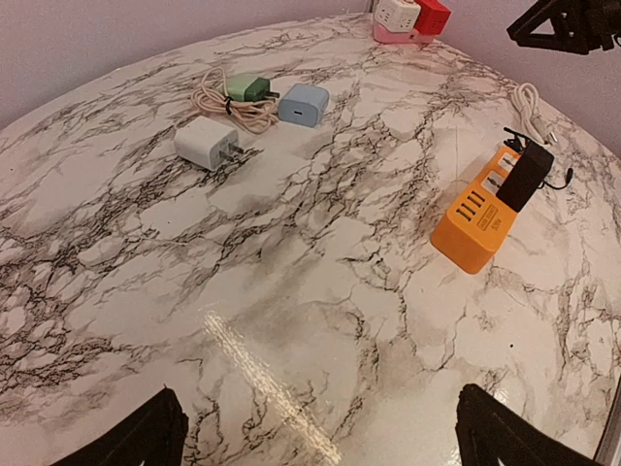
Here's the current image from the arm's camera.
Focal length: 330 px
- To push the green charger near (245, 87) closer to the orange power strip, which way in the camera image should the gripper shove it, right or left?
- Right.
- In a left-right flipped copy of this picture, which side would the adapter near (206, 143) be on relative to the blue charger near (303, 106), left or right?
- Right.
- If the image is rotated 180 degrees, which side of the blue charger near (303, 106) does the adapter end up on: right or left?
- Right.
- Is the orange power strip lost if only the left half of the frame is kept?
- Yes.
